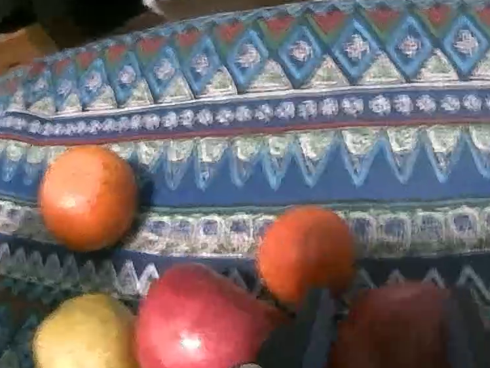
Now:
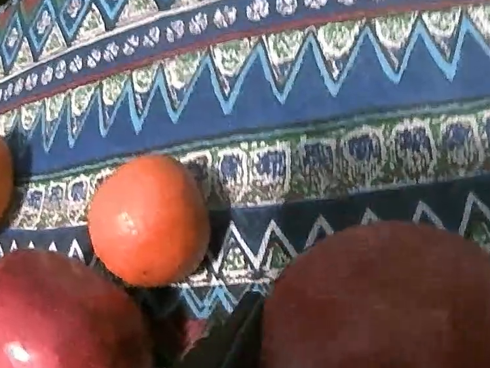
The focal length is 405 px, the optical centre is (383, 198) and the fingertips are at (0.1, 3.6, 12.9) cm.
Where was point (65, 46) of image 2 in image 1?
[190, 96]
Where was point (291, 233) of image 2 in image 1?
[410, 278]
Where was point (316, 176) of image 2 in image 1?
[429, 240]
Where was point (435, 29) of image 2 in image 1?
out of view
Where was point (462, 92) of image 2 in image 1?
out of view
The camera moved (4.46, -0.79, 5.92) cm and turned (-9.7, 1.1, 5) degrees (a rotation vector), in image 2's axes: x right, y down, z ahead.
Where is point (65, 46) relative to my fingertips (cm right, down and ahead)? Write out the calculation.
In image 1: (190, 96)
Lens distortion: too large to triangulate
Depth by eye ≈ 17.0 cm
Right of the camera ≈ -18.7 cm
Down from the camera ≈ -9.0 cm
From the fingertips = (right, down, depth) - fingertips = (-18.7, -9.0, 17.0) - (0.1, 3.6, 12.9) = (-18.8, -12.6, 4.1) cm
Between the fingers? no
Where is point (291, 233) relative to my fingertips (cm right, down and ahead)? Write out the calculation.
In image 1: (410, 278)
Lens distortion: small
With the camera's turn undone = (410, 278) rotated by (9.7, -1.1, -5) degrees = (406, 206)
Parallax in x = 406 - 291 = 115 px
Pixels from centre = 406 - 383 = 23 px
Depth = (focal length * move right - pixels from centre * move ahead) / parallax = (405 * 4.46 - 23 * 5.92) / 115 = (1806.3 - 136.16) / 115 = 1670.14 / 115 = 14.5 cm
Right of the camera = (x - centre x) * depth / focal length = (291 - 383) * 14.5 / 405 = -3.3 cm
Down from the camera = (y - centre y) * depth / focal length = (233 - 198) * 14.5 / 405 = 1.3 cm
From the fingertips = (right, down, depth) - fingertips = (-3.3, 1.3, 14.5) - (0.1, 3.6, 12.9) = (-3.4, -2.3, 1.6) cm
Between the fingers? no
